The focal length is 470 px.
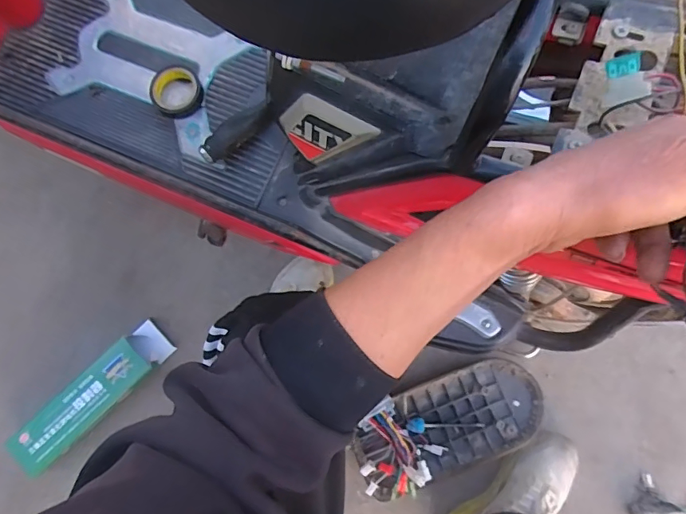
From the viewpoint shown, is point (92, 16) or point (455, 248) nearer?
point (455, 248)

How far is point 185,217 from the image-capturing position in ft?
2.864

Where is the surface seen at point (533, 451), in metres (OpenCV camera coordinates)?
(0.305, 0.315, 0.776)

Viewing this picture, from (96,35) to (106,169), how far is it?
169mm

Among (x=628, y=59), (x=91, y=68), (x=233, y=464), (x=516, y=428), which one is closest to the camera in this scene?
(x=233, y=464)

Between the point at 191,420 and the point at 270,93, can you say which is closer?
the point at 191,420

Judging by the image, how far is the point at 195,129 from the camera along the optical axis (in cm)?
56.9

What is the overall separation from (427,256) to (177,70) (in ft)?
1.474

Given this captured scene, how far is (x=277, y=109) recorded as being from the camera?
0.450 m

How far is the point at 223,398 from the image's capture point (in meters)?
0.274

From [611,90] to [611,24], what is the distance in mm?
64

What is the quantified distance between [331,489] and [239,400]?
0.199m

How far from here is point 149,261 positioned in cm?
86.8

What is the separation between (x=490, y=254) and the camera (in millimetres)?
255

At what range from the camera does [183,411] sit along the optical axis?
276 millimetres

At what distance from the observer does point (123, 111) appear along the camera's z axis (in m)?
0.580

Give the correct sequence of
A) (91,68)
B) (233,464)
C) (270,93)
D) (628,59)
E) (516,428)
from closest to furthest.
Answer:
(233,464), (628,59), (270,93), (91,68), (516,428)

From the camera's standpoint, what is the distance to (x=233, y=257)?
89.7 centimetres

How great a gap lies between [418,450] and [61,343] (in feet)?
2.224

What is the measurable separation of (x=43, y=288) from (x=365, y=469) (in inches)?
26.72

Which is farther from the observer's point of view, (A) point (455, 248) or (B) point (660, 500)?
(B) point (660, 500)

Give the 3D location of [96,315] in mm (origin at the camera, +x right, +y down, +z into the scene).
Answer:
(-461, 111, 861)

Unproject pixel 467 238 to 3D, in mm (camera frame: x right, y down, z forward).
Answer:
(65, -10, 252)
